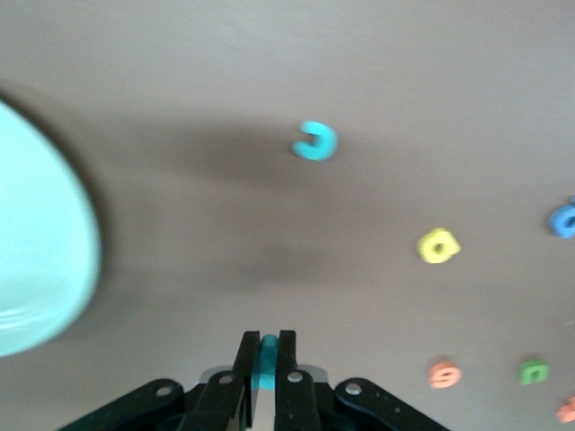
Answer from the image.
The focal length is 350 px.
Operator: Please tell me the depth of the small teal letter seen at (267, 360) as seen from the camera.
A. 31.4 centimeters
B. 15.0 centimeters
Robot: B.
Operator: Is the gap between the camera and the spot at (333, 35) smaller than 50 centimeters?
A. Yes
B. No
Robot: A.
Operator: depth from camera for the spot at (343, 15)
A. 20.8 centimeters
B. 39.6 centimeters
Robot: A.
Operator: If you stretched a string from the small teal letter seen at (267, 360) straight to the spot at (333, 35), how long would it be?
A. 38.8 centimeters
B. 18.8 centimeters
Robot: B.
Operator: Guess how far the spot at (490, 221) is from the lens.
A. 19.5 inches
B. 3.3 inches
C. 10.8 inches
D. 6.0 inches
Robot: C.
